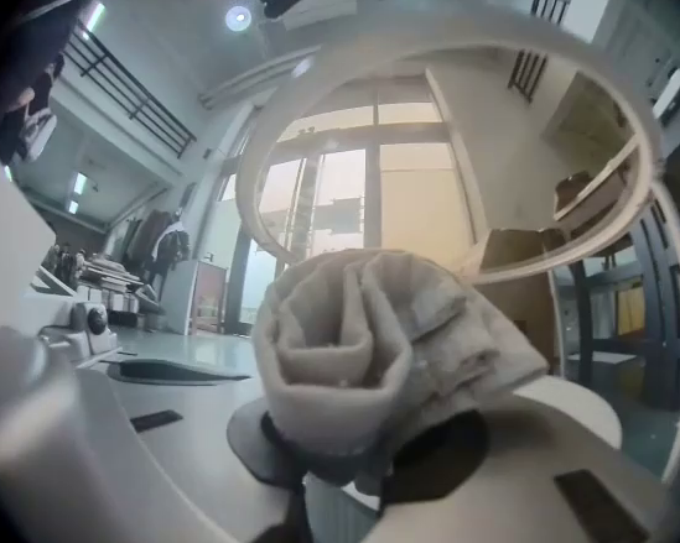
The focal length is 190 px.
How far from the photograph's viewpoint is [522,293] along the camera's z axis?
519 millimetres

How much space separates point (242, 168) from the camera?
13.5 centimetres

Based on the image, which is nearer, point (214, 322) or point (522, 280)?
point (522, 280)

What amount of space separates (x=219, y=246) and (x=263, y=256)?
0.784m

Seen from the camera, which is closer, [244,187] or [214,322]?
[244,187]

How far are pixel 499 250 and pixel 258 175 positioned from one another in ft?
2.724

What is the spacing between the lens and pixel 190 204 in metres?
2.447

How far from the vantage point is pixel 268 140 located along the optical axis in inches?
4.32

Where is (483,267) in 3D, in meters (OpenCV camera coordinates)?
(0.543, -0.013, 0.594)

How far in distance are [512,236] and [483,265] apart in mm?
204

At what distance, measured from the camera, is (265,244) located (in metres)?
0.281

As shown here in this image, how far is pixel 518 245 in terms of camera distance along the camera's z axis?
57.0 cm

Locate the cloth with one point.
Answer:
(367, 338)

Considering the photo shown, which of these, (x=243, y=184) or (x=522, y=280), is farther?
(x=522, y=280)

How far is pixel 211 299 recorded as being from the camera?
1.960 meters

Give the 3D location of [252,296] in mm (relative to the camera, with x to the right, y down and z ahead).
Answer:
(-1053, 295, 2155)

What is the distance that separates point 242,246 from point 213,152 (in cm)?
203.1

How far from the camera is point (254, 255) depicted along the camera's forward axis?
2252mm
